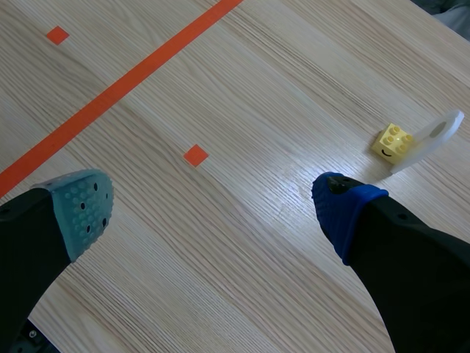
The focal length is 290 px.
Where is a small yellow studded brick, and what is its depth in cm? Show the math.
Position in the image: (392, 145)
Edges: (384, 157), (402, 130)
Size in pixels = sqrt((402 - 384)^2 + (157 - 130)^2) = 32 px
Actual size: about 3.9 cm
Depth = focal length * actual size / size in pixels = 290 * 3.9 / 32 = 35.3 cm
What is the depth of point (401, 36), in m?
0.408
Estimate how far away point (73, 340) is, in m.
0.243
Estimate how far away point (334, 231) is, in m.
0.108
